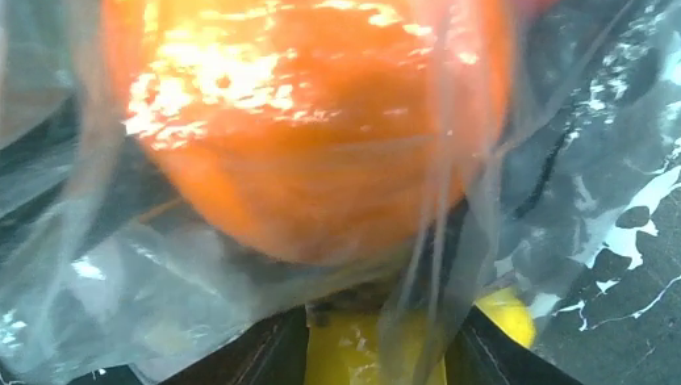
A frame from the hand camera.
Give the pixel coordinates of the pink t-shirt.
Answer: I can't see the pink t-shirt here.
